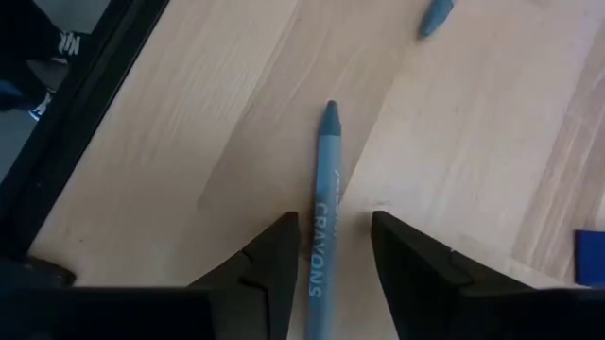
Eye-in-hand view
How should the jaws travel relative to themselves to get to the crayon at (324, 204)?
0 centimeters to the left, 1 centimeter up and 1 centimeter back
